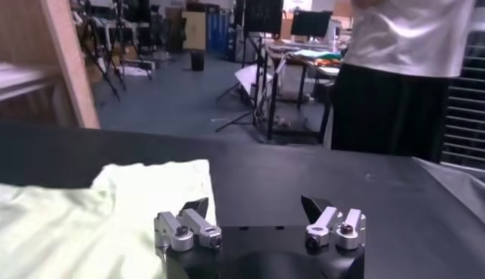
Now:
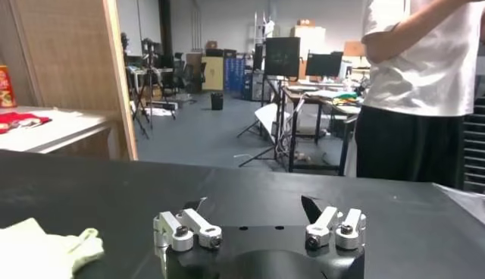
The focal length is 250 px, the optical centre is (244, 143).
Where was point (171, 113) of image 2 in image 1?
[147, 73]
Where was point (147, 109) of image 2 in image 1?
[120, 68]
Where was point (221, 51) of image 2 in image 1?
[203, 5]
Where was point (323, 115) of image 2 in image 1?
[307, 79]
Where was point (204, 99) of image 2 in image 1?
[184, 59]
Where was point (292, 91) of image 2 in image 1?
[274, 50]
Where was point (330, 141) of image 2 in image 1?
[313, 106]
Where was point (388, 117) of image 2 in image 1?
[370, 78]
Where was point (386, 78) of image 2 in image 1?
[370, 29]
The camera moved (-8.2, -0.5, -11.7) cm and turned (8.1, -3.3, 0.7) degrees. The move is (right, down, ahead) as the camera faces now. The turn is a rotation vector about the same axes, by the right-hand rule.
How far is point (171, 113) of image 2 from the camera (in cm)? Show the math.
In image 1: (147, 73)
Lens distortion: small
Without the rotation = (147, 73) rotated by (-8.1, 3.3, -0.7) degrees = (165, 112)
Parallax in x = 165 - 171 = -6 px, too small to triangulate
Depth ≈ 474.0 cm
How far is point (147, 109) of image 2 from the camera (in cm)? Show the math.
In image 1: (120, 68)
Lens distortion: small
Without the rotation = (120, 68) rotated by (-8.1, 3.3, -0.7) degrees = (140, 108)
Parallax in x = 140 - 147 = -7 px, too small to triangulate
Depth ≈ 470.0 cm
